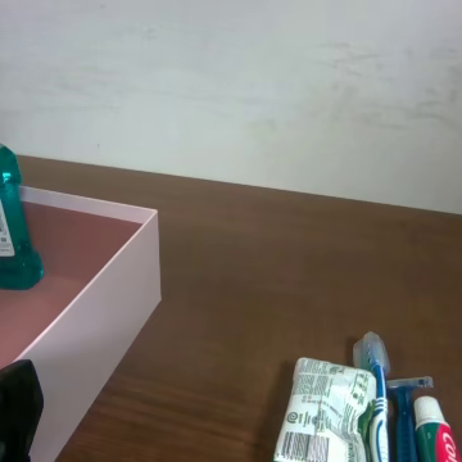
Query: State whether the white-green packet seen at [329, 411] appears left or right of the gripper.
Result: right
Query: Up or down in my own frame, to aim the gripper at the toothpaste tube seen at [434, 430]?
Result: down
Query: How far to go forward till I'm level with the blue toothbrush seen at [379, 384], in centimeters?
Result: 15 centimeters
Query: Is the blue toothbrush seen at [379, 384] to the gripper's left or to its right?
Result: right
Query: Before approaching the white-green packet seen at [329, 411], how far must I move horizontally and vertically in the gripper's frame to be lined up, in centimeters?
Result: 5 centimeters to the right, then 13 centimeters down
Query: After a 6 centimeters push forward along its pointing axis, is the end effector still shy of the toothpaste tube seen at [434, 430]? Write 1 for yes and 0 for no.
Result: 1
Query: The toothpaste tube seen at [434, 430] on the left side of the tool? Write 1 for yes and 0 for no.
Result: 0
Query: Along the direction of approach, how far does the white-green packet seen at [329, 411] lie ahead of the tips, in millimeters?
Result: 110 millimeters
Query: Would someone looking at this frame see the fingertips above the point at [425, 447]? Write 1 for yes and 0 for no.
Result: 1
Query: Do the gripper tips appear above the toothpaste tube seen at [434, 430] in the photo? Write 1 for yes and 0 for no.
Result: 1
